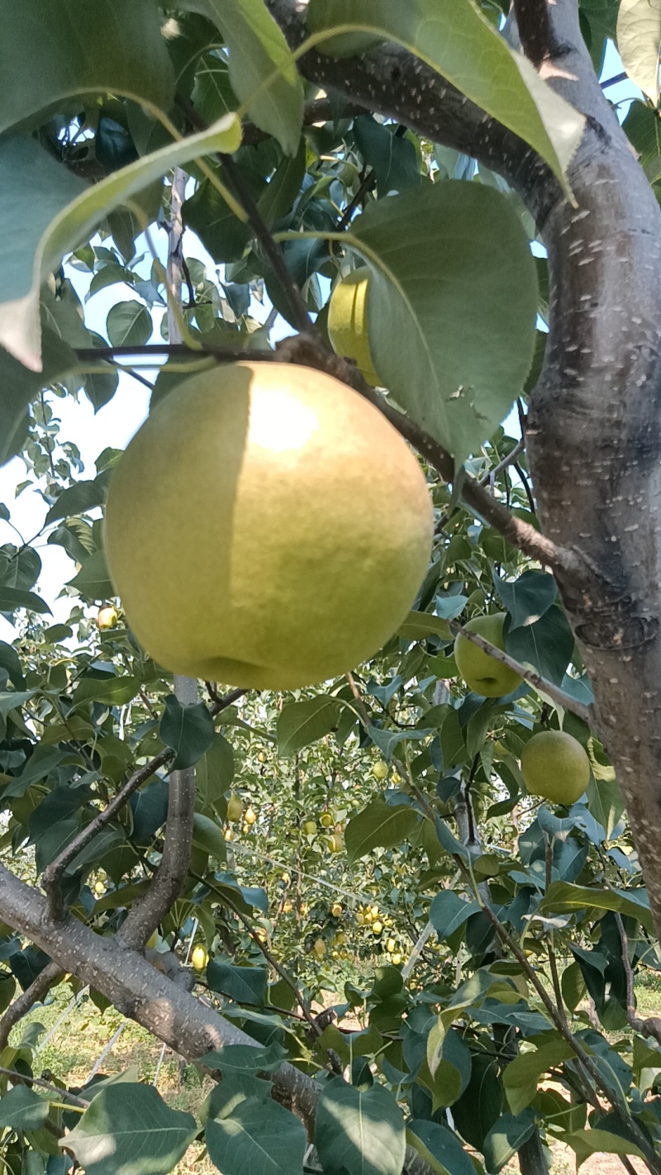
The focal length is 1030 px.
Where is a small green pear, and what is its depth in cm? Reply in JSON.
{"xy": [352, 322], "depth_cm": 45.2}
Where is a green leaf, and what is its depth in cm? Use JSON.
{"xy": [449, 306], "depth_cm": 34.4}
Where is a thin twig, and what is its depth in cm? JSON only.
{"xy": [92, 831], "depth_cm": 58.4}
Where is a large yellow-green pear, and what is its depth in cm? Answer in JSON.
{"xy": [267, 526], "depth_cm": 28.8}
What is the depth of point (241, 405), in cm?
29.7
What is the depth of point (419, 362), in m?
0.347
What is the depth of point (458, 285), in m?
0.342
